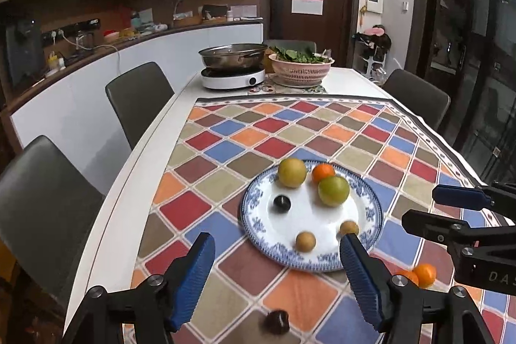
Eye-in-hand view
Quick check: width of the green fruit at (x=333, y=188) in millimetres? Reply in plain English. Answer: Around 47 mm across.
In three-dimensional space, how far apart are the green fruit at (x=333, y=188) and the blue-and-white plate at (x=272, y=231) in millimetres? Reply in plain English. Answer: I get 107 mm.
